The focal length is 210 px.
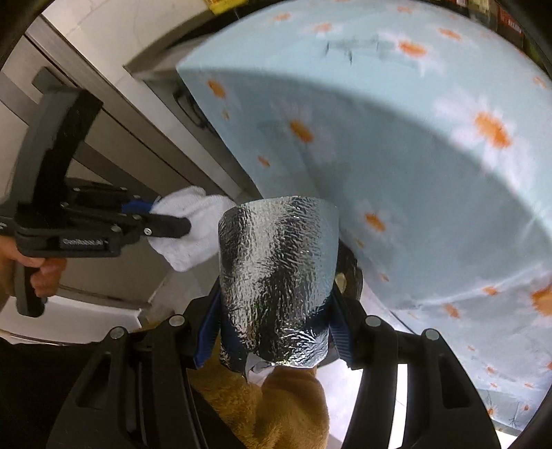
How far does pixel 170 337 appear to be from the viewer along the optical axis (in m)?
0.064

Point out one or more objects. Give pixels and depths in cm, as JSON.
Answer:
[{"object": "foil pouch", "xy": [276, 276], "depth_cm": 8.4}, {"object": "daisy tablecloth", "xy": [397, 155], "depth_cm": 8.5}]

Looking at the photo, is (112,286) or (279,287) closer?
(279,287)

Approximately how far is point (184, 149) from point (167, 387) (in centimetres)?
87.4

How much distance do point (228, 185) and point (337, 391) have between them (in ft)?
3.681

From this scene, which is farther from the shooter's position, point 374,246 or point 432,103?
point 374,246

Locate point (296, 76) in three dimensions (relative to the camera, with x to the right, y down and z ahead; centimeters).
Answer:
(1.2, -8.0, 9.0)

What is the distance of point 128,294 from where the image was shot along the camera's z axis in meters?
1.020

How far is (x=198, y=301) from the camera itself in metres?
0.090

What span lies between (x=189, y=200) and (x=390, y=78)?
0.543 feet

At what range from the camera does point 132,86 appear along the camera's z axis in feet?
1.487

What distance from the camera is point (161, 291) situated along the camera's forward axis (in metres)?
1.143

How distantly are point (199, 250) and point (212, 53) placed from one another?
0.193 m

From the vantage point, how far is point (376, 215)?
155 mm

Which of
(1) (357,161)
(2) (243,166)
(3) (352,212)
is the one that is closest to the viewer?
(1) (357,161)

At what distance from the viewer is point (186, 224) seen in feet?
0.529

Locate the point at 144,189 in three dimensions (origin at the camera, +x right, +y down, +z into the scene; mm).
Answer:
(-534, -165, 748)

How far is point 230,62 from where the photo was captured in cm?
12.3
